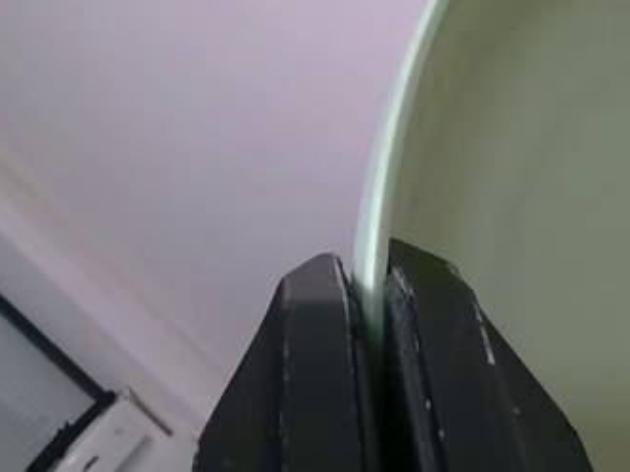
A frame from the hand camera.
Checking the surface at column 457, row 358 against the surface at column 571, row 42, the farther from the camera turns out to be the surface at column 571, row 42.
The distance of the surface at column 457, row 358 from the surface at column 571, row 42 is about nine centimetres.
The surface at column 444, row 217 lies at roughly eleven centimetres from the camera.
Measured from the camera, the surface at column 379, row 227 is nine centimetres away.
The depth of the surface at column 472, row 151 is twelve centimetres.
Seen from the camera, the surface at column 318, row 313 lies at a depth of eight centimetres.
